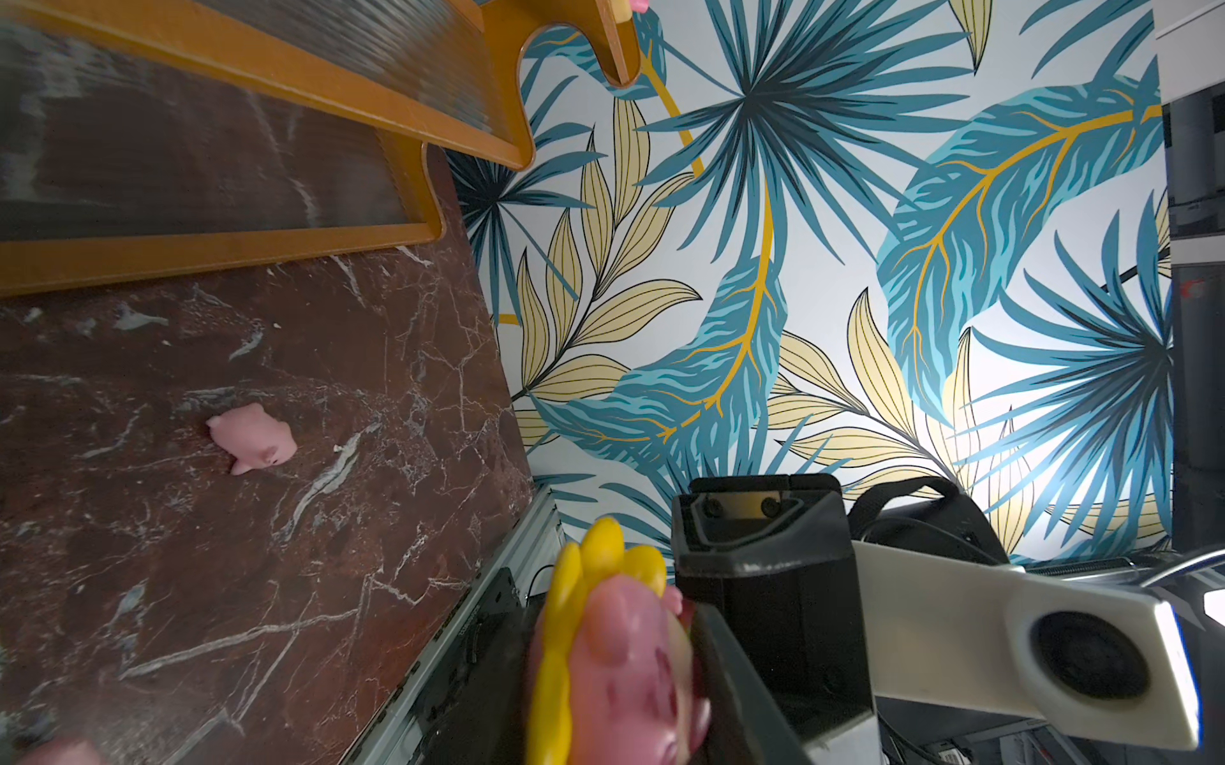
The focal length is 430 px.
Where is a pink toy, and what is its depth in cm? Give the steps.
Pixel: (244, 431)
Edge pixels: (240, 407), (264, 467)
Apparent span = √((264 − 240)² + (467 − 407)²) = 65 px
Actual span ≈ 3.9 cm
Distance from the camera = focal length × actual span / apparent span = 430 × 3.9 / 65 = 25.8 cm
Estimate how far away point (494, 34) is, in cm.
45.1
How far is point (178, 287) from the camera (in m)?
0.270
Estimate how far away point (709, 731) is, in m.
0.063
